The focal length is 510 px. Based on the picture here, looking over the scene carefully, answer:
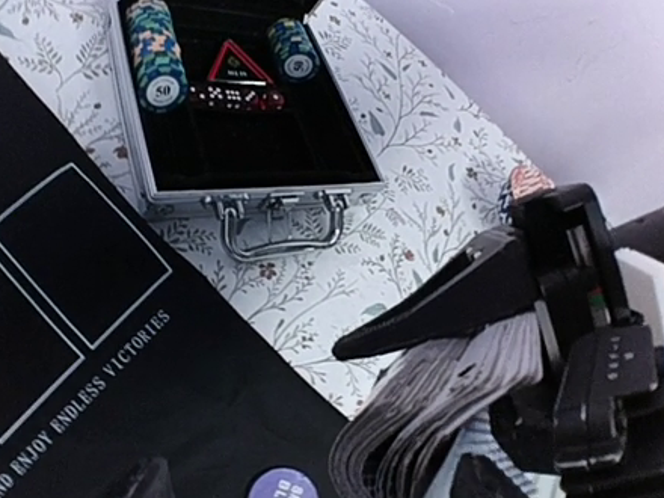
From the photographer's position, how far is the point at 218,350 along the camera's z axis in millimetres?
309

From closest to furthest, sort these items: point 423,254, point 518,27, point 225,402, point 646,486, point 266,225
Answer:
point 646,486, point 225,402, point 266,225, point 423,254, point 518,27

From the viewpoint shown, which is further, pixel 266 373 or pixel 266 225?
pixel 266 225

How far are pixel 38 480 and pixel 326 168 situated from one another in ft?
1.037

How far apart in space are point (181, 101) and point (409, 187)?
0.774ft

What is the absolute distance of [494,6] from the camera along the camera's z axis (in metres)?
0.624

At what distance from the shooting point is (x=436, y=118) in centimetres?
59.3

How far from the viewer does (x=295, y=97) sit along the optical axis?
0.454 meters

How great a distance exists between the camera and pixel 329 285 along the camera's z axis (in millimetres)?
391

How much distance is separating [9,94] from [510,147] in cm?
59.3

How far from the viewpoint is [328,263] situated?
400 millimetres

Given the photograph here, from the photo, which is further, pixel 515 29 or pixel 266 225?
pixel 515 29

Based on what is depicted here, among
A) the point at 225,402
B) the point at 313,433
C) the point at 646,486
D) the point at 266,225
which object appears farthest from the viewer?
the point at 266,225

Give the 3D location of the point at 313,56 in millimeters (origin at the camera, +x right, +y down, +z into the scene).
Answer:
(-17, -179, 456)

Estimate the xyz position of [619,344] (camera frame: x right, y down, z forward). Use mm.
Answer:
(65, 22, 103)

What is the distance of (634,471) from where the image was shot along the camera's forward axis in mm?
74

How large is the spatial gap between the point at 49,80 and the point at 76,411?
248 mm

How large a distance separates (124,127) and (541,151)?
595mm

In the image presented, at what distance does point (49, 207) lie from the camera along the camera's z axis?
284 mm

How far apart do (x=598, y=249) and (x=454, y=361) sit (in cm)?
5.7

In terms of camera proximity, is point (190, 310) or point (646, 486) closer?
point (646, 486)

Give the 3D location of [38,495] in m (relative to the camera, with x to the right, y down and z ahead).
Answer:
(-0.151, 0.132, 0.218)

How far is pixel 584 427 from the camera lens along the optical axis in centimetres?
8.1
